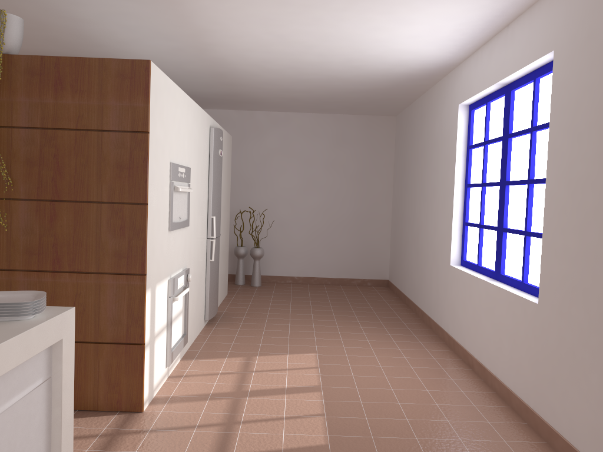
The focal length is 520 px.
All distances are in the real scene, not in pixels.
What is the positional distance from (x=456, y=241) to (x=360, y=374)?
1.62 meters

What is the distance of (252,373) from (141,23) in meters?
2.67

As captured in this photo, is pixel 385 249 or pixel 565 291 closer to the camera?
pixel 565 291

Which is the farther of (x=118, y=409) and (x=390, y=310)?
(x=390, y=310)

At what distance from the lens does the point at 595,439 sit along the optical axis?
239 cm

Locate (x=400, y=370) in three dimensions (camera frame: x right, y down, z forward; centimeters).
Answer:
(74, 108, 392)

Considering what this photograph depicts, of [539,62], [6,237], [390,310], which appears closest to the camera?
[6,237]

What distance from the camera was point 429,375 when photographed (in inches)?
150

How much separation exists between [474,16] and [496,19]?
16 centimetres

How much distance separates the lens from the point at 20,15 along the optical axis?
147 inches

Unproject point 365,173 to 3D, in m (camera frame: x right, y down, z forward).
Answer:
(0.94, -0.77, 7.64)

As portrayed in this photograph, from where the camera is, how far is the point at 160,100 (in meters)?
3.14

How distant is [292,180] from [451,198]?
3291 mm

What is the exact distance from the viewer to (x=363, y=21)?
11.8 ft

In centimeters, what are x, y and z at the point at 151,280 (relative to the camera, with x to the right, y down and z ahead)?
(-89, 32, 309)

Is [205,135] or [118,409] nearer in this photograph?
[118,409]

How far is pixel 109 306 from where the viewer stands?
2.96 meters

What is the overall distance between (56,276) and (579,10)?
3.14 meters

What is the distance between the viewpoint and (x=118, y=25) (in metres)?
3.88

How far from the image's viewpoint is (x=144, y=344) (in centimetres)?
299

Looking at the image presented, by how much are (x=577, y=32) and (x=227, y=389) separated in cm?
289

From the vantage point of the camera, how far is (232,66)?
4992 mm

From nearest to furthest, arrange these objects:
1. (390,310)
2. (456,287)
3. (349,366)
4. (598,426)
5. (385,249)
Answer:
(598,426) < (349,366) < (456,287) < (390,310) < (385,249)
